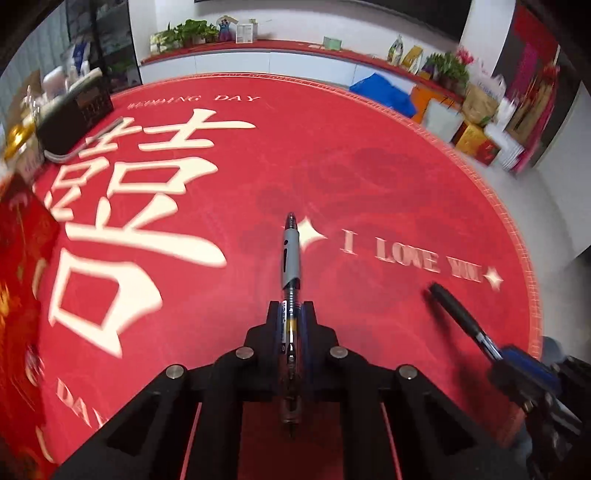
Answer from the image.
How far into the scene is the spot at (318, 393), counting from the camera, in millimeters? 66 millimeters
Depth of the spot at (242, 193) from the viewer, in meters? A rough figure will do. 0.18 meters
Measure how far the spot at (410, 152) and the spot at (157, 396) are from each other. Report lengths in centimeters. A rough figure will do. 32 centimeters
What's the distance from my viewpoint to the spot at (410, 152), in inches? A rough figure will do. 9 inches
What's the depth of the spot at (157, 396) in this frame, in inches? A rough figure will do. 2 inches
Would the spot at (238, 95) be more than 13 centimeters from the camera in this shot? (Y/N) Y
